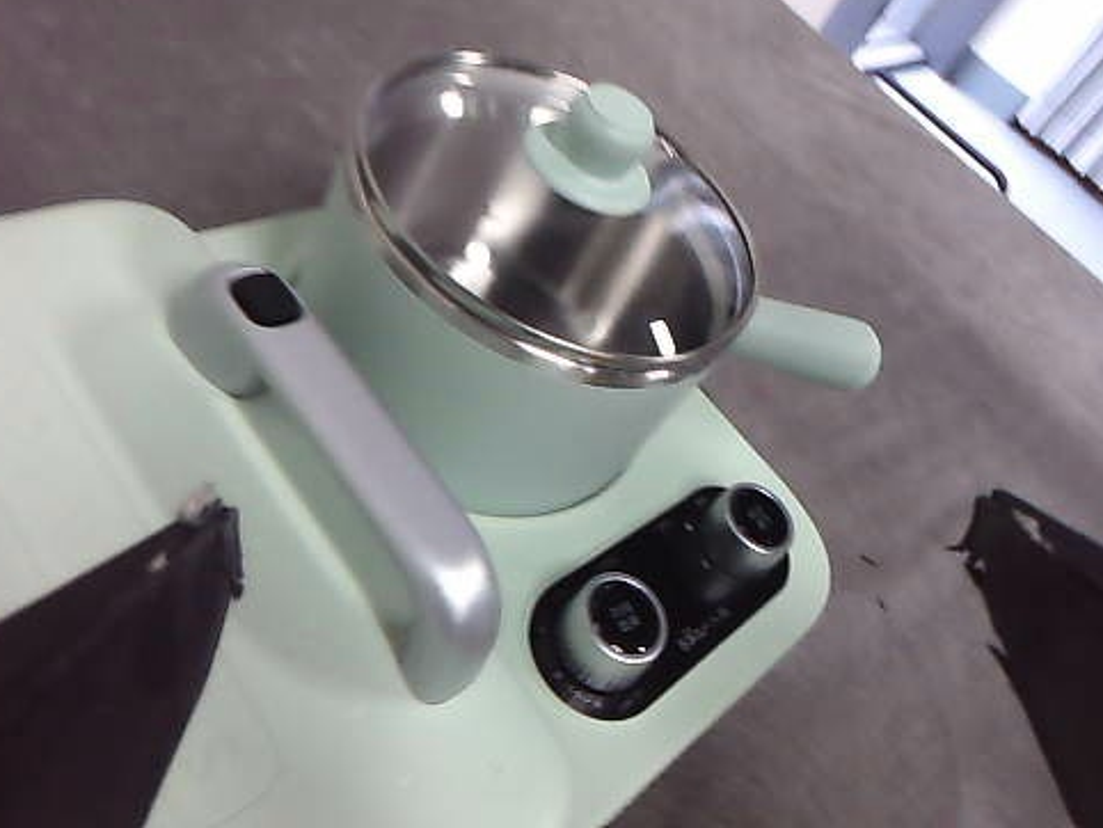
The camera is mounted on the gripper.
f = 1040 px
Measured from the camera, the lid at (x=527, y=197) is 14 in away.
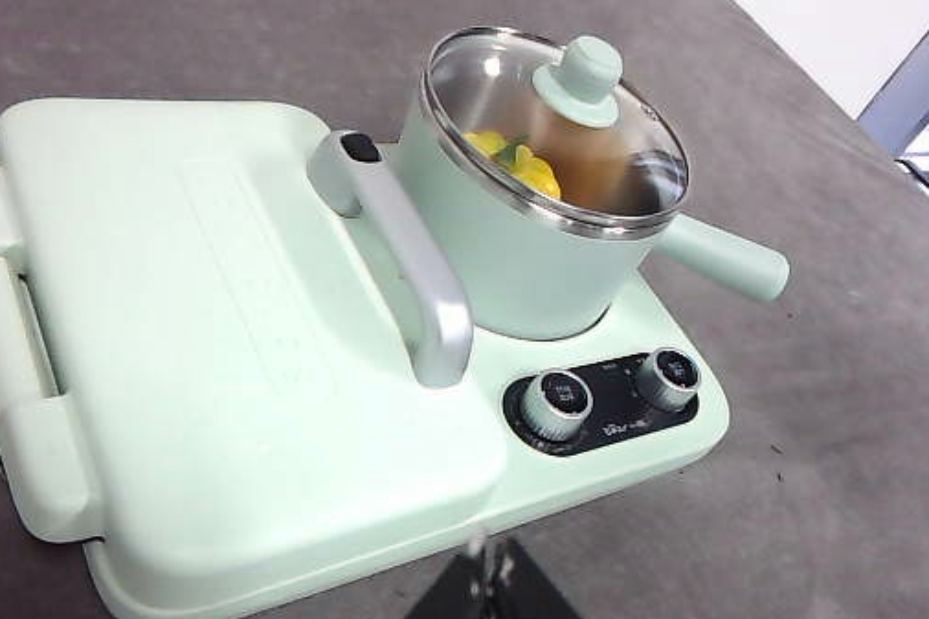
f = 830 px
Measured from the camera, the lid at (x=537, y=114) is 17 in away.
